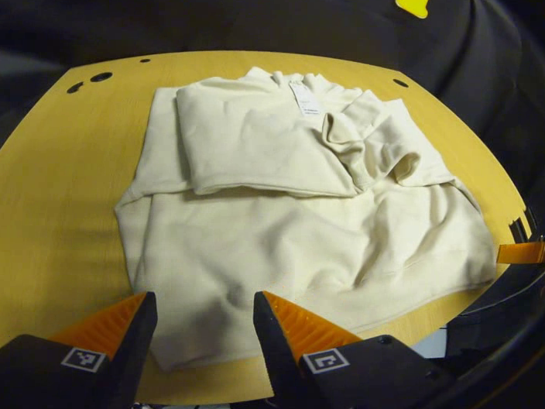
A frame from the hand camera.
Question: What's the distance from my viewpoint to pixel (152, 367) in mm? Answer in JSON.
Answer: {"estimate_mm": 136}

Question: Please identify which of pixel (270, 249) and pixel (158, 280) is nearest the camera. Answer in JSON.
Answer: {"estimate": "pixel (158, 280)"}

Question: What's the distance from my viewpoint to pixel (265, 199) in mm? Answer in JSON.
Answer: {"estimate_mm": 251}

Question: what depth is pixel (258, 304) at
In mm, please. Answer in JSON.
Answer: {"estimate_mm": 132}

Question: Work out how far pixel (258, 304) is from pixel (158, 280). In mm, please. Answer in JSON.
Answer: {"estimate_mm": 100}

